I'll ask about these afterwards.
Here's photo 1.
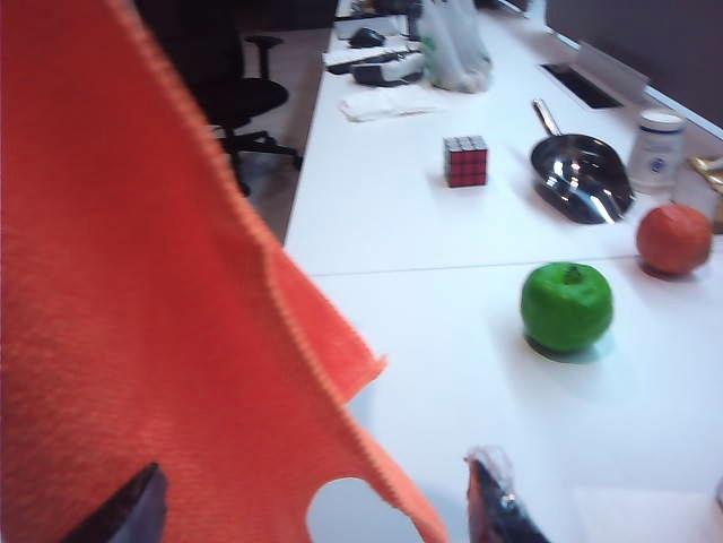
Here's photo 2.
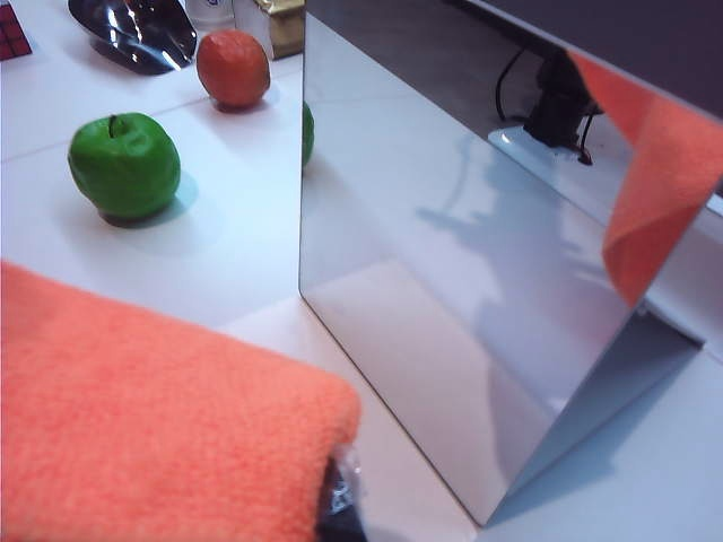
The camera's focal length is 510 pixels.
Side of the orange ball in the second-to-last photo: right.
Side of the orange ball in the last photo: left.
